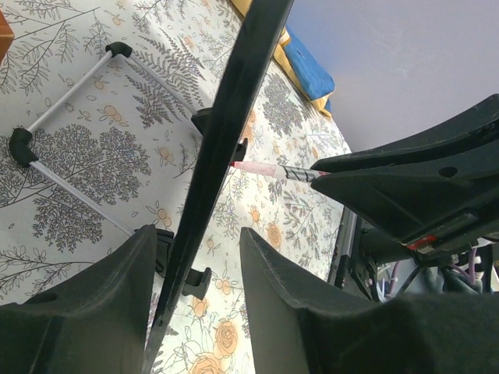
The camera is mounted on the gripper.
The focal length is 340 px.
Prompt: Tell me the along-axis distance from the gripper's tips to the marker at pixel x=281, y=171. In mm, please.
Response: 81 mm

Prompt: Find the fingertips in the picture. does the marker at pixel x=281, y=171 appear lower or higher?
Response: Higher

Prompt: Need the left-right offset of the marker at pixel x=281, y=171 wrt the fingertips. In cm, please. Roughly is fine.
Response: Right 6 cm

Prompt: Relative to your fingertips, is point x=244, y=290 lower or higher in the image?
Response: Lower

